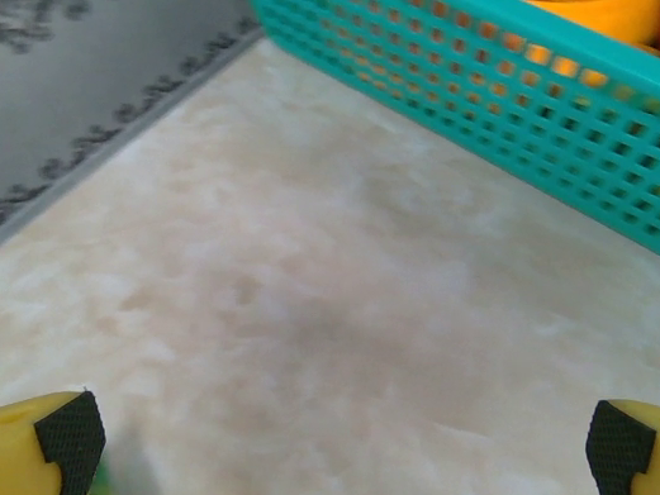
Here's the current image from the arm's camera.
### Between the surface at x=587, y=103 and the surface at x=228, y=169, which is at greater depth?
The surface at x=228, y=169.

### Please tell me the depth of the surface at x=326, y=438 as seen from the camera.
About 193 mm.

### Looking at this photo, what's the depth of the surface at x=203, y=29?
About 350 mm.

